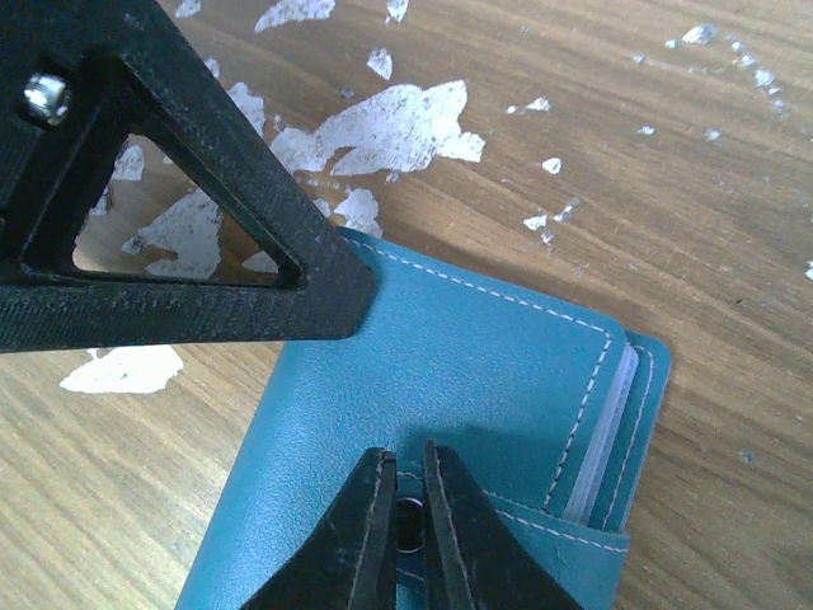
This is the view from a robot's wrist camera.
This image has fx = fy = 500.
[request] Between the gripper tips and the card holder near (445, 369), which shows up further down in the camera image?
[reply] the gripper tips
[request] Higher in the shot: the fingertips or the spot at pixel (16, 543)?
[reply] the fingertips
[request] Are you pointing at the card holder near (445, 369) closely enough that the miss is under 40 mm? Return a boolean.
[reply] true
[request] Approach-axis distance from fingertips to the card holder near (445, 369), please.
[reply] approx. 15 mm
